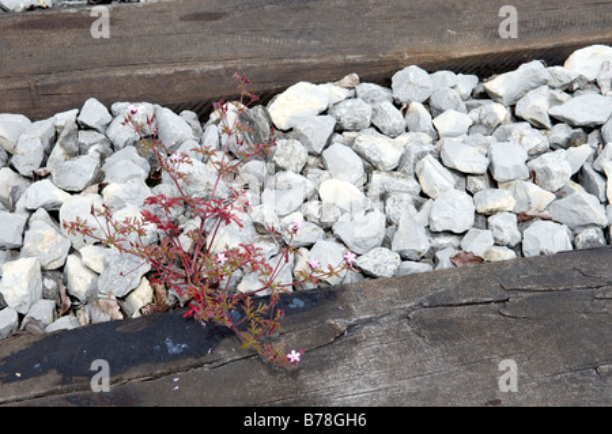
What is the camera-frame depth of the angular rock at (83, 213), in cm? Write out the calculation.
Edge pixels: (79, 194), (79, 248)
True size across the view ~ 21.4 cm
Size in pixels = 248 - 194 = 54 px
Focal length ~ 670 px
Distance from the camera = focal length * true size / size in pixels = 670 * 21.4 / 54 = 265.5 cm
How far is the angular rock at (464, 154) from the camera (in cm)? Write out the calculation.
Edge pixels: (439, 146), (489, 165)
True size across the view ~ 23.1 cm
Size in pixels = sqrt((489 - 439)**2 + (165 - 146)**2) = 53 px
Distance from the camera = focal length * true size / size in pixels = 670 * 23.1 / 53 = 292.0 cm
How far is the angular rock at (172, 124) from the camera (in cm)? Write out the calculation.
Edge pixels: (155, 105), (178, 147)
True size across the view ~ 22.0 cm
Size in pixels = sqrt((178 - 155)**2 + (147 - 105)**2) = 48 px
Distance from the camera = focal length * true size / size in pixels = 670 * 22.0 / 48 = 307.1 cm
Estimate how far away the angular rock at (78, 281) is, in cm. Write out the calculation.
Edge pixels: (80, 257), (80, 301)
True size across the view ~ 16.4 cm
Size in pixels = 301 - 257 = 44 px
Distance from the camera = focal length * true size / size in pixels = 670 * 16.4 / 44 = 249.7 cm
